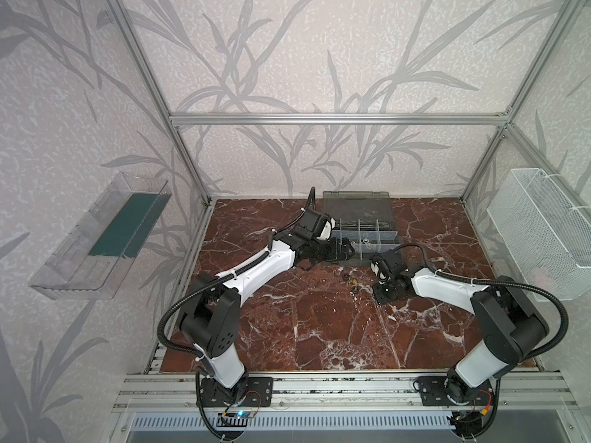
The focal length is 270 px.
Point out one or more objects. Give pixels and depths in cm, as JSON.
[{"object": "white wire mesh basket", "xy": [567, 264], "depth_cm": 61.4}, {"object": "aluminium back crossbar", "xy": [481, 119], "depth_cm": 96.9}, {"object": "aluminium frame post", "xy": [482, 165], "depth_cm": 111.4}]
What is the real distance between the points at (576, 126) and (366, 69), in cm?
60.8
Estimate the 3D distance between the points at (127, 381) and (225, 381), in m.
0.398
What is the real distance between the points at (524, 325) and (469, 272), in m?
0.561
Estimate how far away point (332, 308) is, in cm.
91.3
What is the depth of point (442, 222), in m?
1.152
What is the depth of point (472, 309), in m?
0.497
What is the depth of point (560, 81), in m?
0.787
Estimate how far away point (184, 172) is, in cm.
110.8
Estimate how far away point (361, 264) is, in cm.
100.8
